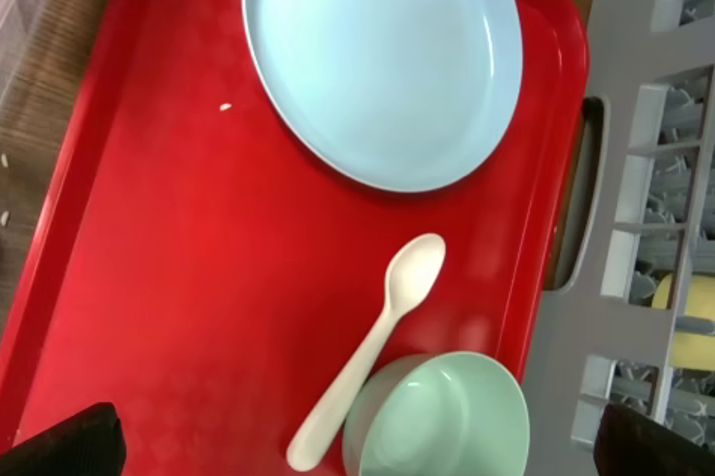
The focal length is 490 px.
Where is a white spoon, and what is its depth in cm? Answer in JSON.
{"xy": [417, 261], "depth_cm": 30.0}
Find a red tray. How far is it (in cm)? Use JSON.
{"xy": [200, 294], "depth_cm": 25.2}
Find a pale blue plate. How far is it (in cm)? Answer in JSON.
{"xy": [387, 57], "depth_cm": 29.7}
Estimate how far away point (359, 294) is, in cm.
29.5
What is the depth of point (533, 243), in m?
0.35
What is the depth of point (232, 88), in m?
0.26
